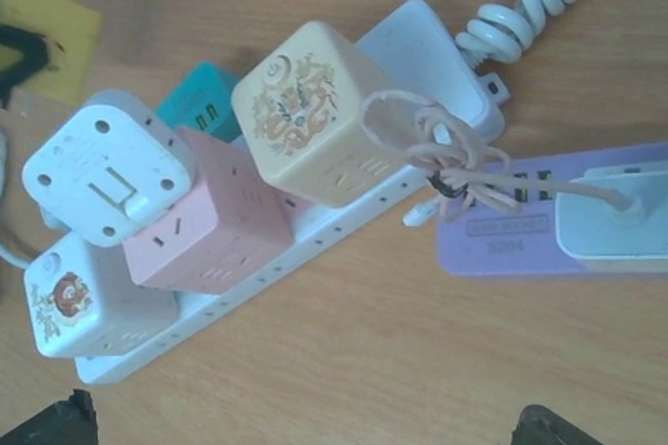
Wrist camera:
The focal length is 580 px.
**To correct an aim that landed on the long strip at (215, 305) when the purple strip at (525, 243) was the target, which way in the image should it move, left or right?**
right

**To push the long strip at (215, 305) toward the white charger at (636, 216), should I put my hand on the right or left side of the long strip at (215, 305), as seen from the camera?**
left

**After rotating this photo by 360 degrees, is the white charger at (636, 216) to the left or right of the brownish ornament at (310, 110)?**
right

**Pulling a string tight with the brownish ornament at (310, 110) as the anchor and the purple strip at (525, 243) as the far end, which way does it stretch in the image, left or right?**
right

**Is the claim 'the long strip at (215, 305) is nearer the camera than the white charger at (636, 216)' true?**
no

